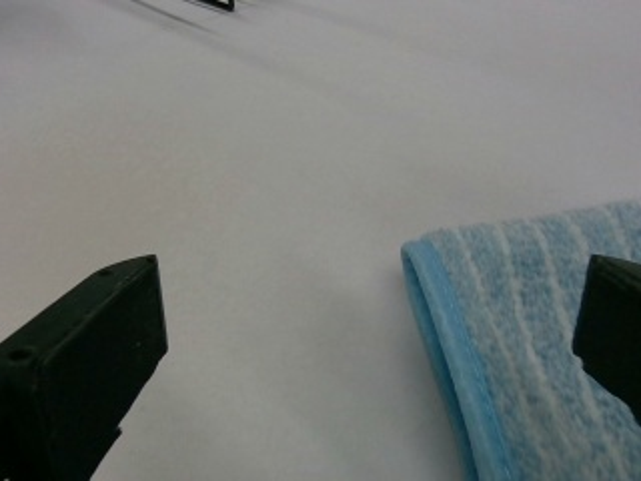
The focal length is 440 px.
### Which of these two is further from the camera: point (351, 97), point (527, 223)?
Checking point (351, 97) against point (527, 223), the farther from the camera turns out to be point (351, 97).

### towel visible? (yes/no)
Yes

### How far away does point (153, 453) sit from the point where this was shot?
The estimated depth of point (153, 453) from the camera is 13.8 cm.

